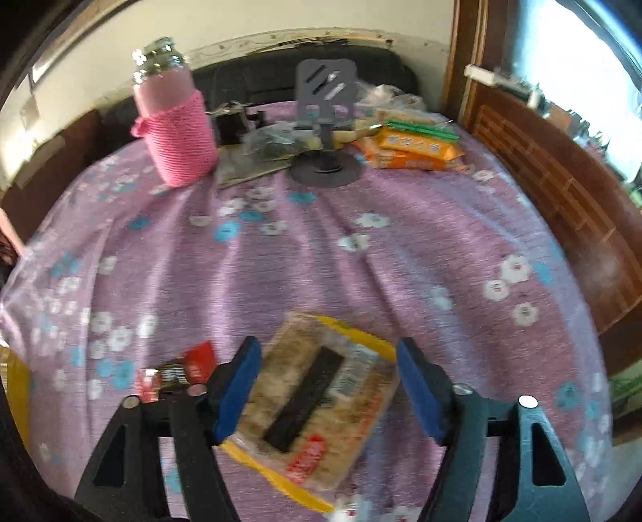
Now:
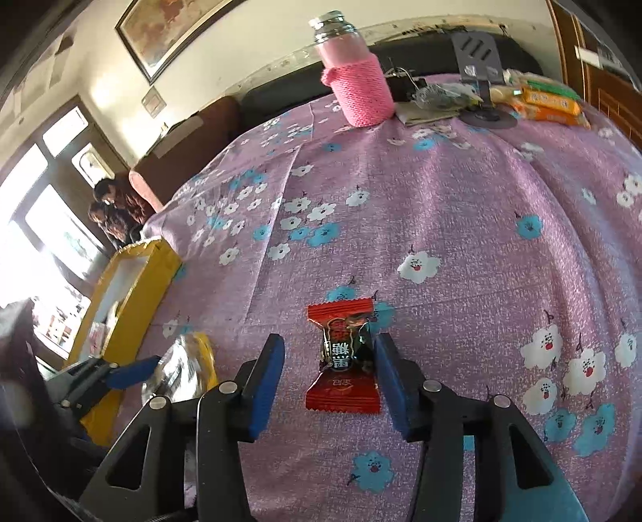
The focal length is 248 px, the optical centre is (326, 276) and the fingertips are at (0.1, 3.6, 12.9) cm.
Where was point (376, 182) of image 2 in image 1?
[167, 300]
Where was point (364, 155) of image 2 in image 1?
[161, 249]
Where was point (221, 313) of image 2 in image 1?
[72, 449]
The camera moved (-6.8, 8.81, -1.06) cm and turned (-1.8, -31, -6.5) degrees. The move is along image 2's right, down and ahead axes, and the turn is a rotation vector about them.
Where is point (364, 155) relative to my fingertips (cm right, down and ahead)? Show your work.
Same point in image 1: (161, 249)
Lens distortion: too large to triangulate
Estimated depth ≈ 24.7 cm
Right of the camera ≈ 4.2 cm
Down from the camera ≈ -13.2 cm
From the fingertips = (right, down, depth) − fingertips = (4.2, -13.2, 24.7) − (0.1, 3.6, 12.9) = (4.1, -16.8, 11.8) cm
Between the fingers? no
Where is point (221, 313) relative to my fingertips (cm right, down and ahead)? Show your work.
Same point in image 1: (72, 449)
Lens distortion: too large to triangulate
Estimated depth ≈ 19.3 cm
Right of the camera ≈ -8.8 cm
Down from the camera ≈ 3.1 cm
From the fingertips = (right, down, depth) − fingertips = (-8.8, 3.1, 19.3) − (0.1, 3.6, 12.9) = (-8.9, -0.5, 6.4) cm
Between the fingers? no
